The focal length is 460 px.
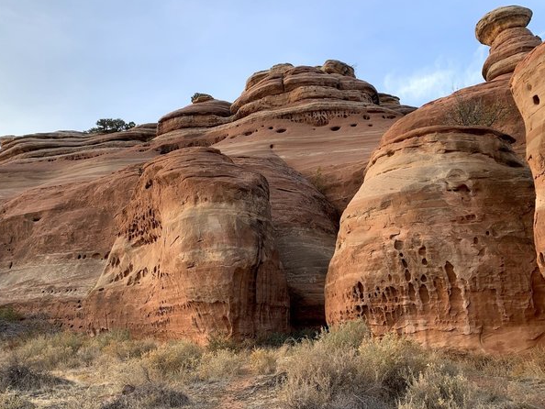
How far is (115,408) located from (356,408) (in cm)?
336

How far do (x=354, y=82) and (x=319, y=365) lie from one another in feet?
112

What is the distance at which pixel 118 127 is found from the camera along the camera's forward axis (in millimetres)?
52250

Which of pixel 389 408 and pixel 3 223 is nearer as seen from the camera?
pixel 389 408

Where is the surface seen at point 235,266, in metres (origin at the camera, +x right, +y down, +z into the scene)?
(-0.95, 1.58, 11.79)

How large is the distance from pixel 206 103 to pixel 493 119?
26157mm

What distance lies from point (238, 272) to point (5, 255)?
15.4m

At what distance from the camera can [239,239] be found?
1221 centimetres

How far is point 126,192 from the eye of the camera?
20368 mm

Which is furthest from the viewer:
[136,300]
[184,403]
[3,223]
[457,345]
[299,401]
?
[3,223]

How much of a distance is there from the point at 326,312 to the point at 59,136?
33848 mm

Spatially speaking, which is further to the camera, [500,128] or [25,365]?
[500,128]

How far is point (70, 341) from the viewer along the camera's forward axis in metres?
14.0

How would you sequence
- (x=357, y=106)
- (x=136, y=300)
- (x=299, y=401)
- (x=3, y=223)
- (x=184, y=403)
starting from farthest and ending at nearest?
(x=357, y=106), (x=3, y=223), (x=136, y=300), (x=184, y=403), (x=299, y=401)

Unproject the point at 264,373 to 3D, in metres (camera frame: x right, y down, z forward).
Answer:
(-0.14, 2.97, 8.09)

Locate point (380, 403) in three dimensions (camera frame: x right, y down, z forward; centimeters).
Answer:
(131, 242, 561)

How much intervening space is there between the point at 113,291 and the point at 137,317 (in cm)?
192

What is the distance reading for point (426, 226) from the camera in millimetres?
9393

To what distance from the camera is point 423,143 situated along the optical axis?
10474 millimetres

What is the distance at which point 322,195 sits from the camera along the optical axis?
65.8 feet

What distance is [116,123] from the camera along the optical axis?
2062 inches

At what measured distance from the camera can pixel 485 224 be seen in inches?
360

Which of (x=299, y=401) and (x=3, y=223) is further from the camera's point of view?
(x=3, y=223)
